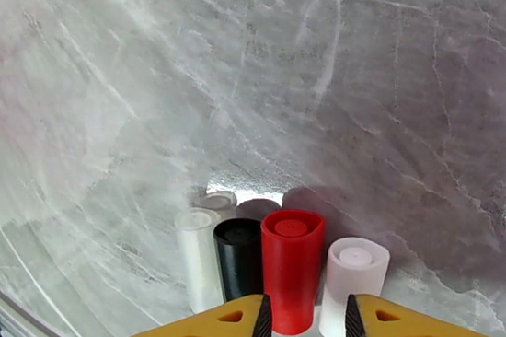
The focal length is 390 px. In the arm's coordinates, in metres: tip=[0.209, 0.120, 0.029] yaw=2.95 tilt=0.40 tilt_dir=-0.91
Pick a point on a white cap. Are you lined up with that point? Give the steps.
White cap: at (350, 281)
Spot straight below the gripper: (327, 284)
Error right in the picture ≈ 0.006 m
Error up in the picture ≈ 0.004 m
Picture right, in the arm's axes = (cos(yaw), sin(yaw)) = (cos(2.95), sin(2.95)) = (-0.982, 0.190)
Picture up, in the arm's axes = (-sin(yaw), cos(yaw)) = (-0.190, -0.982)
Move = error right × picture right + error up × picture up = 0.006 × (-0.982, 0.190) + 0.004 × (-0.190, -0.982) = (-0.007, -0.003) m
Goal = tip + move = (0.209, 0.120) + (-0.007, -0.003) = (0.202, 0.117) m
Length of the move = √((-0.007)² + (-0.003)²) = 0.008 m
Lined up (within 0.02 m)? 0.008 < 0.02, so yes
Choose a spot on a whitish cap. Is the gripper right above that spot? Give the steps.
Whitish cap: at (199, 252)
Spot straight below the gripper: (327, 284)
Error right in the picture ≈ -0.041 m
Error up in the picture ≈ 0.002 m
Picture right, in the arm's axes = (cos(yaw), sin(yaw)) = (cos(2.95), sin(2.95)) = (-0.982, 0.190)
Picture up, in the arm's axes = (-sin(yaw), cos(yaw)) = (-0.190, -0.982)
Move = error right × picture right + error up × picture up = -0.041 × (-0.982, 0.190) + 0.002 × (-0.190, -0.982) = (0.040, -0.010) m
Goal = tip + move = (0.209, 0.120) + (0.040, -0.010) = (0.249, 0.110) m
Length of the move = √(0.040² + (-0.010)²) = 0.041 m
Lined up (within 0.02 m)? 0.041 ≥ 0.02, so no
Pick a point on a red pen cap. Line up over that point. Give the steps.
Red pen cap: at (293, 261)
Spot straight below the gripper: (327, 284)
Error right in the picture ≈ -0.009 m
Error up in the picture ≈ 0.008 m
Picture right, in the arm's axes = (cos(yaw), sin(yaw)) = (cos(2.95), sin(2.95)) = (-0.982, 0.190)
Picture up, in the arm's axes = (-sin(yaw), cos(yaw)) = (-0.190, -0.982)
Move = error right × picture right + error up × picture up = -0.009 × (-0.982, 0.190) + 0.008 × (-0.190, -0.982) = (0.007, -0.010) m
Goal = tip + move = (0.209, 0.120) + (0.007, -0.010) = (0.216, 0.110) m
Length of the move = √(0.007² + (-0.010)²) = 0.012 m
Lined up to begin with (within 0.02 m)? 0.012 < 0.02, so yes
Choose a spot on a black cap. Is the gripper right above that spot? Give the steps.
Black cap: at (238, 252)
Spot straight below the gripper: (327, 284)
Error right in the picture ≈ -0.026 m
Error up in the picture ≈ 0.007 m
Picture right, in the arm's axes = (cos(yaw), sin(yaw)) = (cos(2.95), sin(2.95)) = (-0.982, 0.190)
Picture up, in the arm's axes = (-sin(yaw), cos(yaw)) = (-0.190, -0.982)
Move = error right × picture right + error up × picture up = -0.026 × (-0.982, 0.190) + 0.007 × (-0.190, -0.982) = (0.024, -0.012) m
Goal = tip + move = (0.209, 0.120) + (0.024, -0.012) = (0.233, 0.108) m
Length of the move = √(0.024² + (-0.012)²) = 0.027 m
Lined up (within 0.02 m)? 0.027 ≥ 0.02, so no
